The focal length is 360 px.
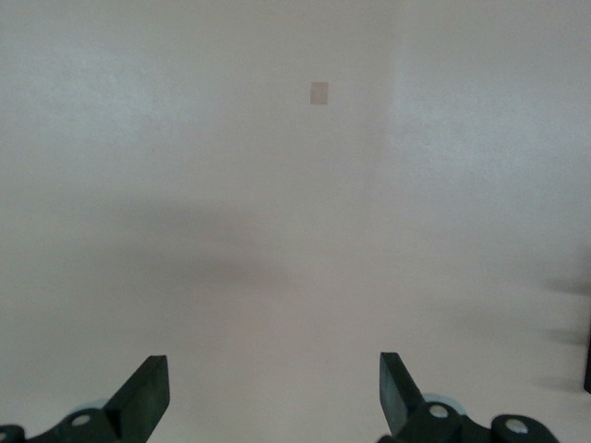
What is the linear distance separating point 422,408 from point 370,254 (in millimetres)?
419

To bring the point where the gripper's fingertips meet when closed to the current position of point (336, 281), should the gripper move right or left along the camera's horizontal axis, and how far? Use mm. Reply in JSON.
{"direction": "right", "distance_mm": 67}

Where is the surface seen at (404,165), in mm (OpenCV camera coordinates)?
(147, -83, 498)

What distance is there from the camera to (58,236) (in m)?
0.55

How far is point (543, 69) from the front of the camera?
465mm

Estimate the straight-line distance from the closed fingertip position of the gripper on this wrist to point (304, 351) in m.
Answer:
0.41

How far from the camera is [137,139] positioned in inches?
20.44

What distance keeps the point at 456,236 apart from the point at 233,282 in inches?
13.14

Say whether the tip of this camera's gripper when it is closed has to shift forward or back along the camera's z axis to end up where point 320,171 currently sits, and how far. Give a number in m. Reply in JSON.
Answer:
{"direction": "forward", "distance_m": 0.343}

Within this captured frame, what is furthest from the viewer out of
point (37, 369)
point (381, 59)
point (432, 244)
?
point (37, 369)

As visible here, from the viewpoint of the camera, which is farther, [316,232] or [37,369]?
[37,369]

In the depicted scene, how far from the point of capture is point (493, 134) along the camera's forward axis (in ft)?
1.58

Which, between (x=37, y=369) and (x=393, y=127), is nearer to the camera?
(x=393, y=127)

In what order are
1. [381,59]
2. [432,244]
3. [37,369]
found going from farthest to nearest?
1. [37,369]
2. [432,244]
3. [381,59]

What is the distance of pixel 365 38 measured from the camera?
47.5cm

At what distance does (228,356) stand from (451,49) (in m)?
0.55

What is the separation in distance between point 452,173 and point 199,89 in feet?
1.22

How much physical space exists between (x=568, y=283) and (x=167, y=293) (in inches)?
23.26

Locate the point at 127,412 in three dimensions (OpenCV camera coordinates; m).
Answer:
(-0.056, 0.061, 0.116)

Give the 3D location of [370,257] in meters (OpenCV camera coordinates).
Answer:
(0.105, 0.046, 0.521)

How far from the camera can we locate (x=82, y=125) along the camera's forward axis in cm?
52.2

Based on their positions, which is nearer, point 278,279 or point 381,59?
point 381,59

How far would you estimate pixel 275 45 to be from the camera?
0.48 m

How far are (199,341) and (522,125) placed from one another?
563mm

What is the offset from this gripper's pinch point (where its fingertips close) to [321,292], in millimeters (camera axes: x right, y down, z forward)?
(45, 37, 371)

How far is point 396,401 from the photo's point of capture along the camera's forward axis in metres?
0.12

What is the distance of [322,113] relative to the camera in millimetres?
495
